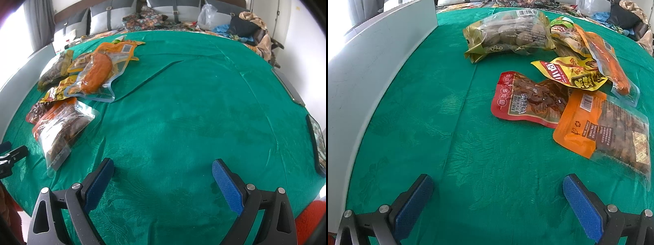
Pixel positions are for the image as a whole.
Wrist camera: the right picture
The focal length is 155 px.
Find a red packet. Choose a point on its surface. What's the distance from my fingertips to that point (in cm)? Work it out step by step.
Where the fingertips would meet: at (496, 171), depth ≈ 13.1 cm
Red packet: at (527, 102), depth ≈ 14.4 cm
Ahead = object depth - fingertip depth = 14.4 - 13.1 = 1.3 cm
Right of the fingertips ≈ 3.0 cm
Down from the fingertips ≈ -6.3 cm
Distance = √(ahead² + right² + down²) = √(1.3² + 3.0² + (-6.3)²) = 7.1 cm
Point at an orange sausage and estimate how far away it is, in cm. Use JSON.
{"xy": [612, 66], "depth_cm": 16.0}
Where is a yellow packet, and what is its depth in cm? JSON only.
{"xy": [572, 73], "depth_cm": 16.0}
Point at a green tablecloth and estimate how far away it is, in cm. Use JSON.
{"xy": [470, 159], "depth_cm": 12.4}
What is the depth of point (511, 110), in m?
0.141
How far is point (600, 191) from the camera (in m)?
0.103
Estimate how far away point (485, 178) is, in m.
0.115
